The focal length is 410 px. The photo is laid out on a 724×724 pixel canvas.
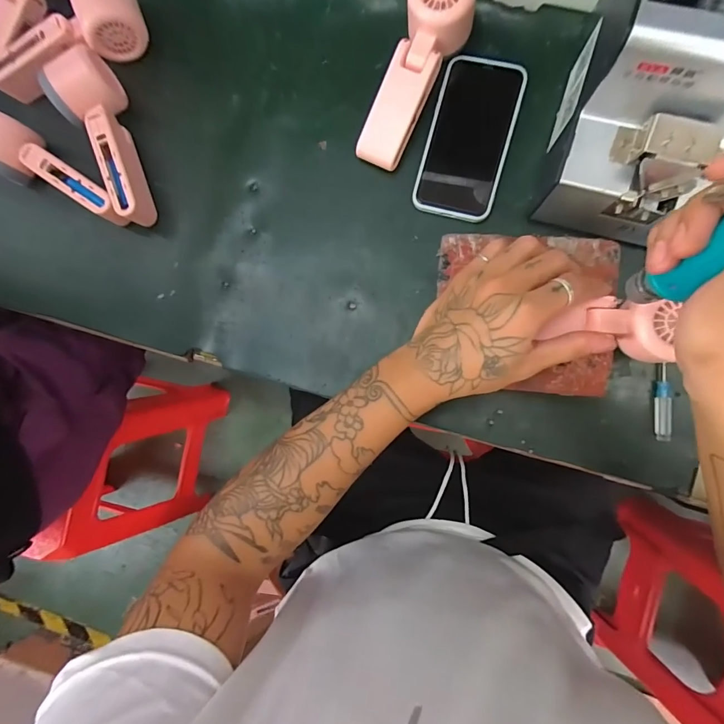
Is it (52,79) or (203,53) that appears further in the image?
(203,53)

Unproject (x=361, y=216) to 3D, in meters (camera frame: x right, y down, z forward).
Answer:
(0.000, -0.143, 0.399)

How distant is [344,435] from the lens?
321 mm

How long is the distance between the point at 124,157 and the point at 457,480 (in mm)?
519

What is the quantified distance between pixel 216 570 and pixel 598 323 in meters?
0.35

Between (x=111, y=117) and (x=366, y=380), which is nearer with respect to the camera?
(x=366, y=380)

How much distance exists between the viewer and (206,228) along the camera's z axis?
42.2 cm

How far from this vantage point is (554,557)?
0.49 meters

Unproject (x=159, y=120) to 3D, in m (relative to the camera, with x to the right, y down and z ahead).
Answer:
(-0.209, -0.249, 0.419)

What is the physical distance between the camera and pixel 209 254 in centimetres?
42.4

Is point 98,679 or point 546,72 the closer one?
point 98,679

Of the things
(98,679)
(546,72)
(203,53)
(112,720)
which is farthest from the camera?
(203,53)

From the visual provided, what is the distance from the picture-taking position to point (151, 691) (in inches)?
9.19

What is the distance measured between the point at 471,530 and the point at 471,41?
52.1cm

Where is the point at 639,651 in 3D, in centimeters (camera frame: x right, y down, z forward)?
(59.9, 62.5, 87.7)

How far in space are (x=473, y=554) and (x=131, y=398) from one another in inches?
26.23

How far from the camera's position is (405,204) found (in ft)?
1.29

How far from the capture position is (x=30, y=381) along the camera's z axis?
589 millimetres

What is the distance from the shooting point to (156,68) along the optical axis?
420mm

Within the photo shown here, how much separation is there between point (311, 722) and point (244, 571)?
12.8 cm

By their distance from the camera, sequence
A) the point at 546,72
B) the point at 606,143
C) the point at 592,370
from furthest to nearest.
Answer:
the point at 546,72 > the point at 592,370 > the point at 606,143

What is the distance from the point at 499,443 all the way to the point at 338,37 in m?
0.42

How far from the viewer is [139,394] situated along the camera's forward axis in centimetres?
79.9
